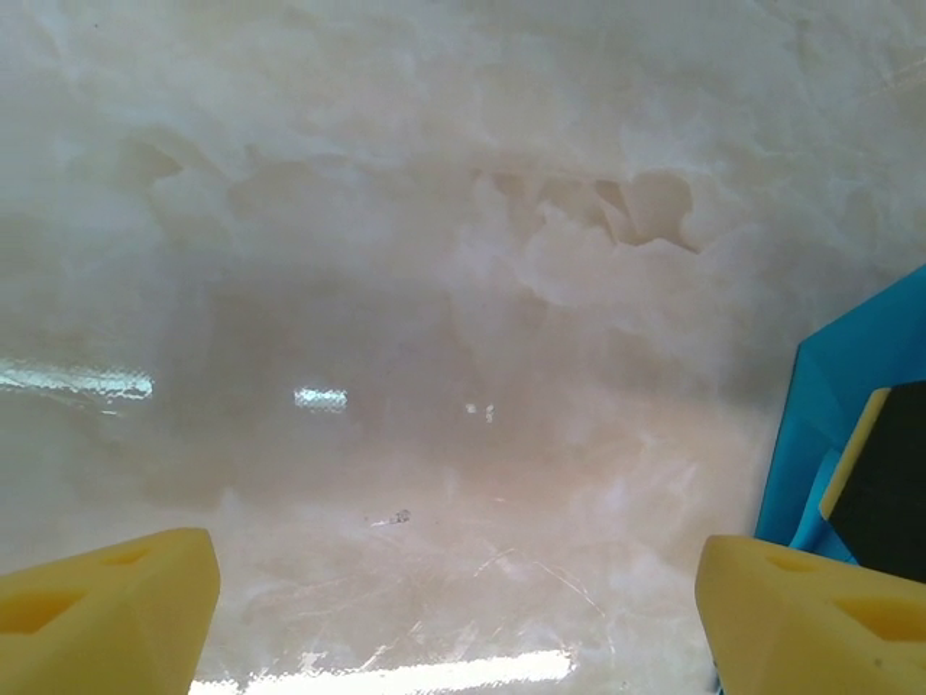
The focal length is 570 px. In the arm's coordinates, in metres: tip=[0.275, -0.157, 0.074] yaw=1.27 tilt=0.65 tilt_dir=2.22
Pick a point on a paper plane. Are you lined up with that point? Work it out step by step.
Paper plane: pixel (854, 362)
Where the gripper would land if lowered vertically: (359, 493)
Error right in the picture ~ 0.187 m
Error up in the picture ~ 0.039 m
Picture right, in the arm's axes = (cos(yaw), sin(yaw)) = (cos(1.27), sin(1.27)) = (0.296, 0.955)
Picture up, in the arm's axes = (-sin(yaw), cos(yaw)) = (-0.955, 0.296)
Move = error right * picture right + error up * picture up = 0.187 * (0.296, 0.955) + 0.039 * (-0.955, 0.296) = (0.018, 0.190) m
Target = tip + move = (0.275, -0.157) + (0.018, 0.190) = (0.293, 0.033) m
Distance to move = sqrt(0.018**2 + 0.190**2) = 0.191 m
Lined up (within 0.02 m)? 0.191 >= 0.02, so no
